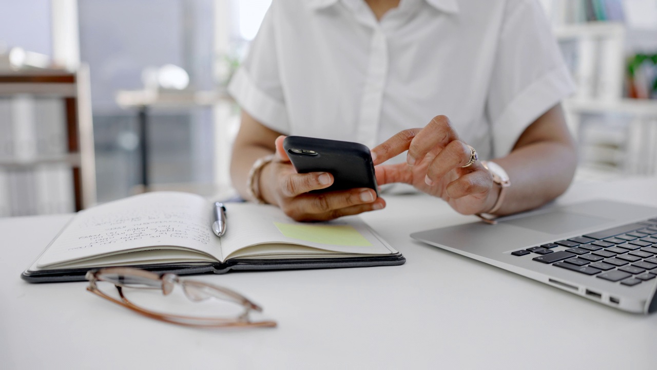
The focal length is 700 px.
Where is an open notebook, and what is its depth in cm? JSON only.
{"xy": [195, 239], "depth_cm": 54.3}
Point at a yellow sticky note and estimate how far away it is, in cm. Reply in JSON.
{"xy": [324, 234], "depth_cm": 59.9}
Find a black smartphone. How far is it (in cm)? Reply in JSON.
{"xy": [333, 161], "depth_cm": 56.9}
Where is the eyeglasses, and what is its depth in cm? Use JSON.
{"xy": [167, 288], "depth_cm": 45.5}
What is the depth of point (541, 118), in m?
0.842
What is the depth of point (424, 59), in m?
0.876
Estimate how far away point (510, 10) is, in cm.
85.4
